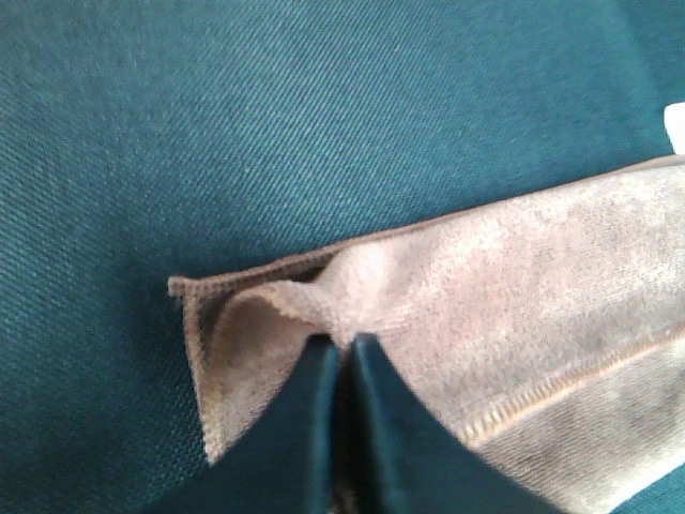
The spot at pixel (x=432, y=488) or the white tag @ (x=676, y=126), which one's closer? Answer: the spot at pixel (x=432, y=488)
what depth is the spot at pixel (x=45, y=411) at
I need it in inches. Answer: 6.0in
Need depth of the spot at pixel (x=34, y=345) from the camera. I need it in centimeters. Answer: 15.6cm
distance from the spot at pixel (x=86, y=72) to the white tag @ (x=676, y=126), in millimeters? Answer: 274mm
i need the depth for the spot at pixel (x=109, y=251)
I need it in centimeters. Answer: 16.9cm
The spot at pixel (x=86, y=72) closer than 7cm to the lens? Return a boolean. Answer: false
